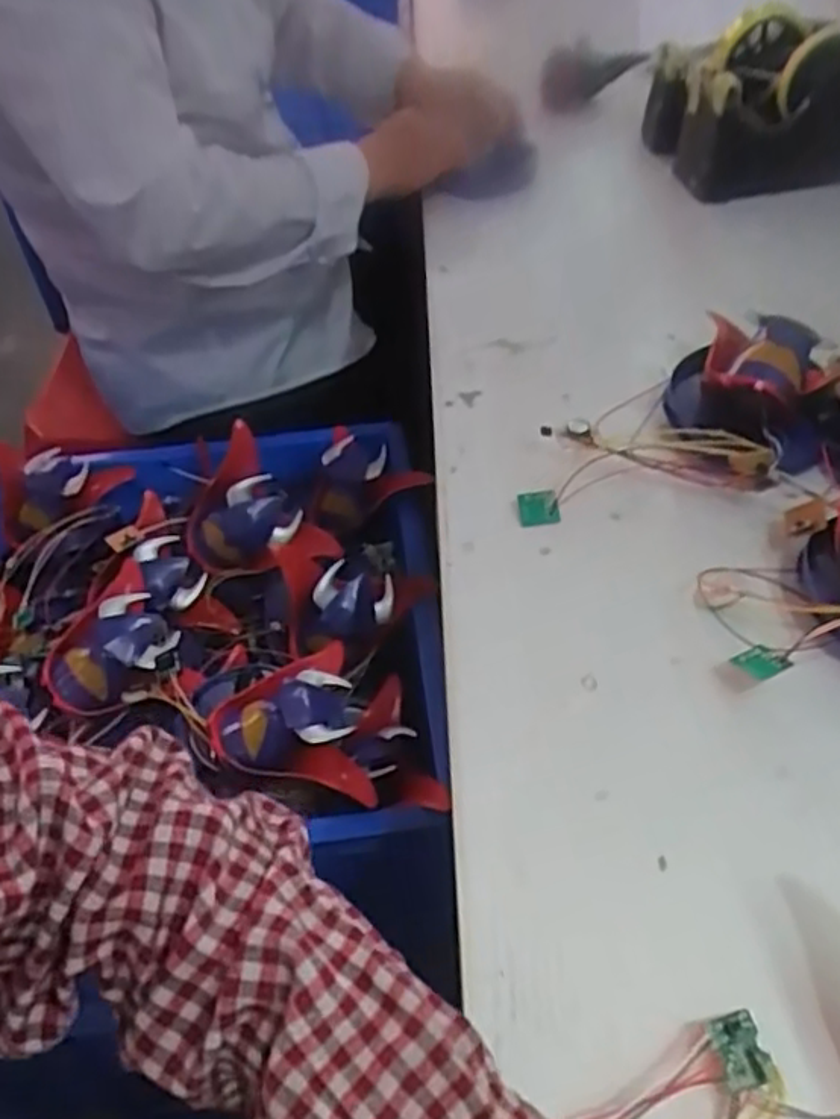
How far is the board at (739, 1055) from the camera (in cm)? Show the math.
Opposite edges: (727, 1013), (754, 1088)
True size ≈ 3.0 cm
Size in pixels = √((754 − 727)² + (1088 − 1013)²) = 80 px
Focal length ≈ 870 px
Distance from the camera = focal length × true size ÷ size in pixels = 870 × 3.0 ÷ 80 = 32.6 cm
